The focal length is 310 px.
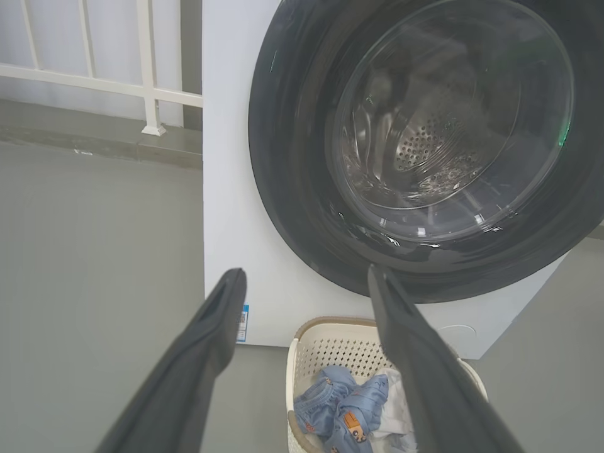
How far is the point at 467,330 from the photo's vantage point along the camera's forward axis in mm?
611

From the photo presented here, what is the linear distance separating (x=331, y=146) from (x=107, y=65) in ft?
3.34

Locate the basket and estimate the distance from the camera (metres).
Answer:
[316,352], 0.569 metres

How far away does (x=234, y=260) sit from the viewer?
18.83 inches

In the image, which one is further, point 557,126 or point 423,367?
point 557,126

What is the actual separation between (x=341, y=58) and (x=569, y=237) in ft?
1.28

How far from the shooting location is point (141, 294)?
0.68 metres

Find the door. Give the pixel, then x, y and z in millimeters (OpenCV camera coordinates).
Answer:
(290, 189), at (-14, -46, 387)

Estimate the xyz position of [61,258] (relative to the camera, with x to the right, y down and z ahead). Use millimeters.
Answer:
(-539, 73, 715)

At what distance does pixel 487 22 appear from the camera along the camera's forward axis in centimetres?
32.7

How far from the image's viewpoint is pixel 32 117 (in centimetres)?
109.3

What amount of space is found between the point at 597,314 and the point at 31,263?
1502 mm

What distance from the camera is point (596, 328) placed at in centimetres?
84.4

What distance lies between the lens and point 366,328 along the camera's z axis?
557 millimetres

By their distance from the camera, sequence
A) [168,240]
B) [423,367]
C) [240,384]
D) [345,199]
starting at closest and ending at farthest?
[423,367]
[345,199]
[240,384]
[168,240]

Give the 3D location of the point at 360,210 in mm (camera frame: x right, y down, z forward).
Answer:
(85, -23, 452)

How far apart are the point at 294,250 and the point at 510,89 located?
351 mm

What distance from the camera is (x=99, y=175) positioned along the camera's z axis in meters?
1.03

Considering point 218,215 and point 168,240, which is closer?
point 218,215
